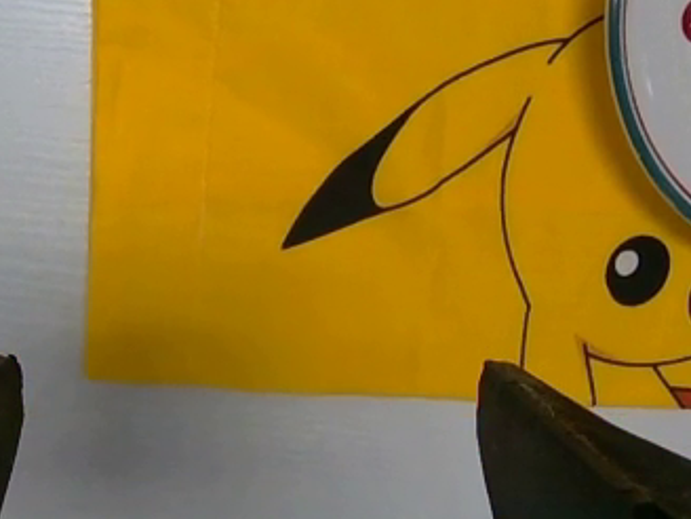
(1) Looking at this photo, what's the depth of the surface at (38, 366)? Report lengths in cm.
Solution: 31.2 centimeters
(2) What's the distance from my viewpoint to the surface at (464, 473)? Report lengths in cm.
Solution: 36.0 centimeters
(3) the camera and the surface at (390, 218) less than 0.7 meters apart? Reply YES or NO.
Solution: YES
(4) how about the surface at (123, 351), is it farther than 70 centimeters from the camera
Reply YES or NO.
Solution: NO
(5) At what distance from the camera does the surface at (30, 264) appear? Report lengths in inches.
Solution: 12.0 inches
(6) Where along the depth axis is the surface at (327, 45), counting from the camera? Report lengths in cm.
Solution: 31.1 centimeters
